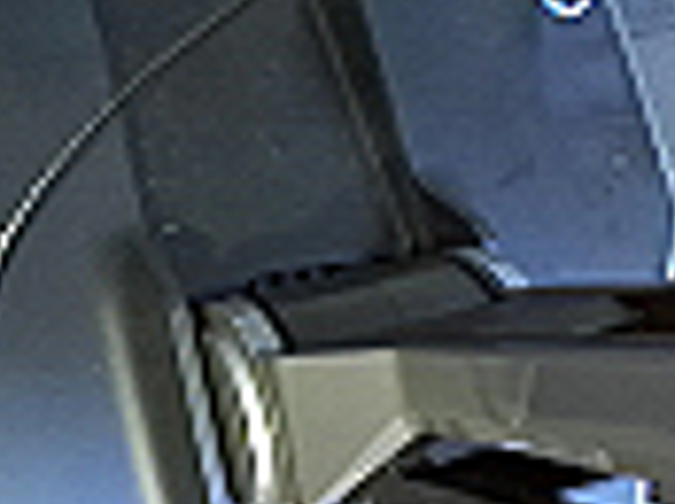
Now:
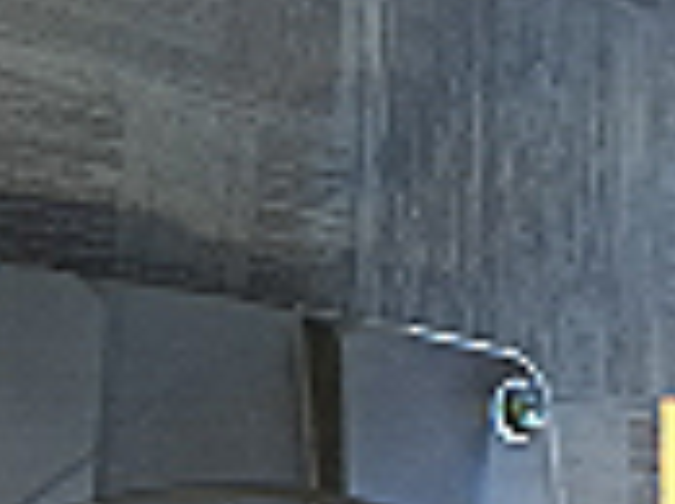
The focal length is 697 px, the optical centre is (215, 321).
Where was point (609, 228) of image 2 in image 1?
out of view
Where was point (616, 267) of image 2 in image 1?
out of view
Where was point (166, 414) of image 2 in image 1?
[183, 84]
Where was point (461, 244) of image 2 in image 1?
out of view
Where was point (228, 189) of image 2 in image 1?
out of view
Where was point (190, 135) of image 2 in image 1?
out of view
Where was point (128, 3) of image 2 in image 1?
out of view
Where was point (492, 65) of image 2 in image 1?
out of view
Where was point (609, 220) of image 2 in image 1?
out of view
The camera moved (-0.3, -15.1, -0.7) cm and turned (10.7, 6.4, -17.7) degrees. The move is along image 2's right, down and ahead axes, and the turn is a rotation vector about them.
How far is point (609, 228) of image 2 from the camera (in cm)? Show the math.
Match in image 1: out of view, so can't triangulate
Depth by eye ~ 110.3 cm
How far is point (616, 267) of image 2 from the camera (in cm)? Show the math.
Match in image 1: out of view, so can't triangulate
Depth by eye ~ 110.6 cm
